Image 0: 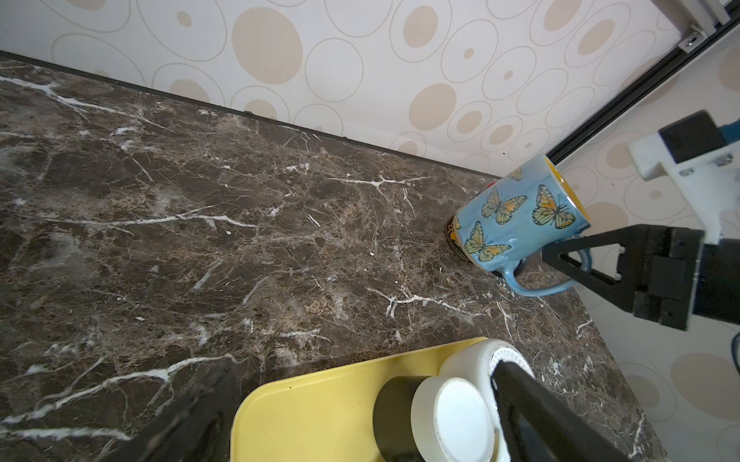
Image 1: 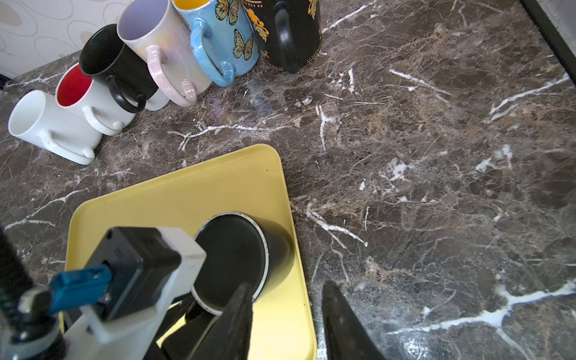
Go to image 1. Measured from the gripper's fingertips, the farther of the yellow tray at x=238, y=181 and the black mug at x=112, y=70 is the black mug.
